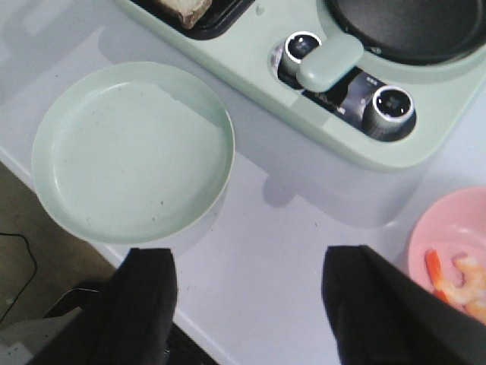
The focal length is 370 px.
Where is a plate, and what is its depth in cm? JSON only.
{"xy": [134, 150], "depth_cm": 36.3}
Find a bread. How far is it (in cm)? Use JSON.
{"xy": [193, 13], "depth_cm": 32.6}
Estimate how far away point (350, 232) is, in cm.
34.1
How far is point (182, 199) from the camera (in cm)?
34.6
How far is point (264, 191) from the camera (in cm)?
35.3
